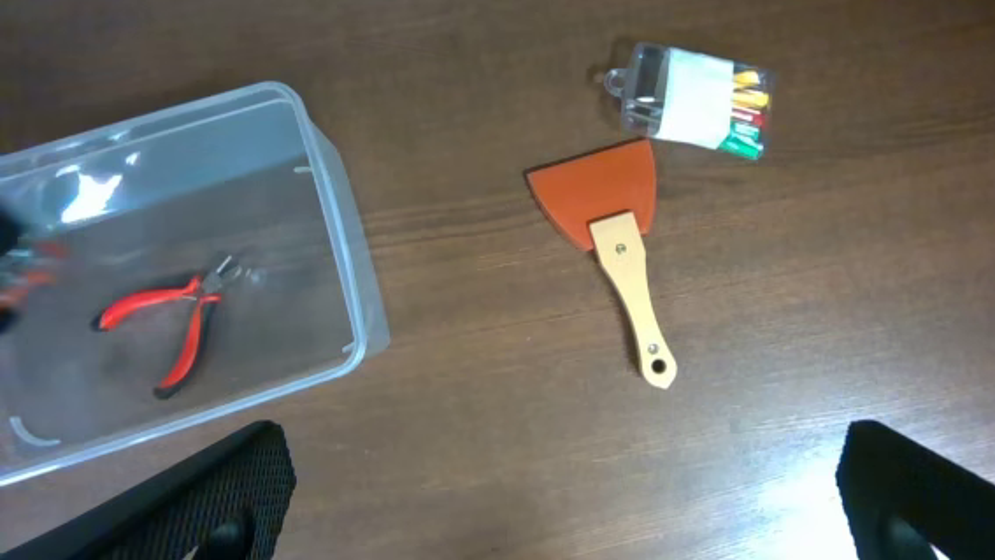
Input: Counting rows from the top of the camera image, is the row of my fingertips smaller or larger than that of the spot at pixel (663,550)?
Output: Smaller.
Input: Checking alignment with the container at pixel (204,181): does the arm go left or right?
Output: Left.
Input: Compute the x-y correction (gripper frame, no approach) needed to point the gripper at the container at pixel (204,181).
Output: Left by 27.3 centimeters and down by 6.7 centimeters.
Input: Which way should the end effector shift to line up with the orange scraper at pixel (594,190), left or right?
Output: Right.
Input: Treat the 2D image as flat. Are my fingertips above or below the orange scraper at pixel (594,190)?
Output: Below.
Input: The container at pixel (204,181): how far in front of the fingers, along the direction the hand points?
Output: 34.1 centimeters.
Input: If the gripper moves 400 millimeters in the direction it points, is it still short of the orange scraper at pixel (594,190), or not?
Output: Nope.
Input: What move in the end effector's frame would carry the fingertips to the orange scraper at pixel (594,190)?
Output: Right by 2.6 centimeters, down by 7.4 centimeters and forward by 34.1 centimeters.
